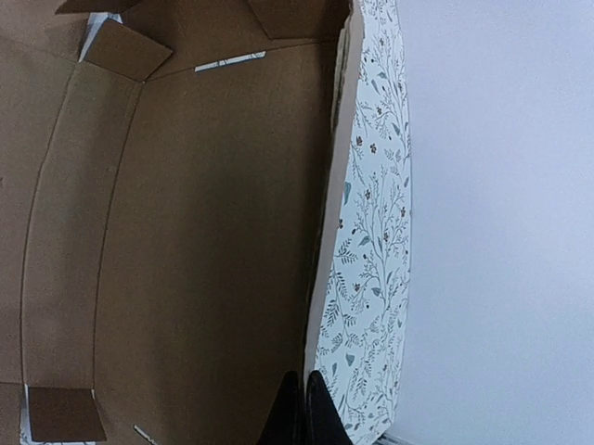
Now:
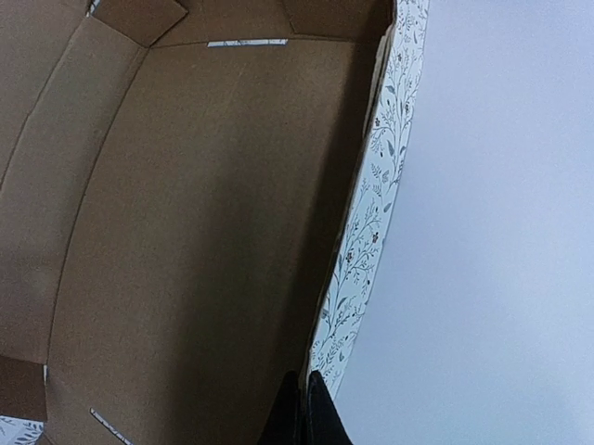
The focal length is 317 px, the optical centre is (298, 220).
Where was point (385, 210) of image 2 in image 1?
[405, 185]
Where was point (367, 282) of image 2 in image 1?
[405, 252]
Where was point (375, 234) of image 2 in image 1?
[402, 209]
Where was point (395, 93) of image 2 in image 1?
[387, 77]
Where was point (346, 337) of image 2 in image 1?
[400, 305]
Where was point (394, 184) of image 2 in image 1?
[407, 159]
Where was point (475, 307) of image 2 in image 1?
[505, 252]
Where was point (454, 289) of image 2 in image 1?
[483, 240]
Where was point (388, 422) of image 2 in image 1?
[454, 370]
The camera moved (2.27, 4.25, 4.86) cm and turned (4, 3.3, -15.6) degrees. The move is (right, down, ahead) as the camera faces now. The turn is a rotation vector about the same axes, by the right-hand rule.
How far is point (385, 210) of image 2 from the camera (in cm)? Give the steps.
Match in image 1: (405, 185)
Lens distortion: small
With the camera's turn undone = (405, 185) rotated by (-4, -3.3, 15.6) degrees = (387, 234)
Disparity in y = 234 − 210 = 24 px
Pixels from centre = 234 − 220 = 14 px
Depth = (focal length × move down − pixels from centre × move ahead) ÷ disparity = (317 × 4.25 − 14 × 4.86) ÷ 24 = (1347.25 − 68.04) ÷ 24 = 1279.21 ÷ 24 = 53.3 cm
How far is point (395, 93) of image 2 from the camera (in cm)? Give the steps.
Match in image 1: (387, 77)
Lens distortion: too large to triangulate
Depth ≈ 48.2 cm
